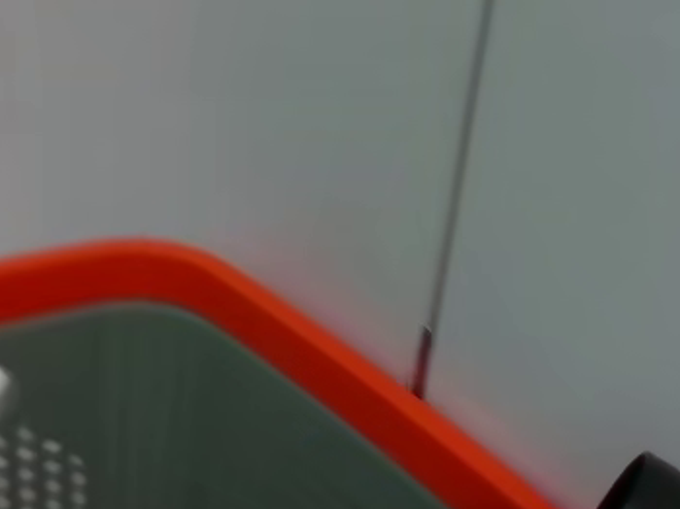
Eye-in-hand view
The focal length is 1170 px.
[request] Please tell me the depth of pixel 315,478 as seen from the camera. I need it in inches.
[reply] Approximately 16.9 in.
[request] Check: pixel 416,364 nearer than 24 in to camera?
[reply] yes
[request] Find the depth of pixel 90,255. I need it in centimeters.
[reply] 44.9 cm from the camera.
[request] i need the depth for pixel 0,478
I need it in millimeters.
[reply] Around 467 mm.
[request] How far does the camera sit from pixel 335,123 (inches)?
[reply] Close to 15.4 in.
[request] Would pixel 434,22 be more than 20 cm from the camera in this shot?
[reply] yes
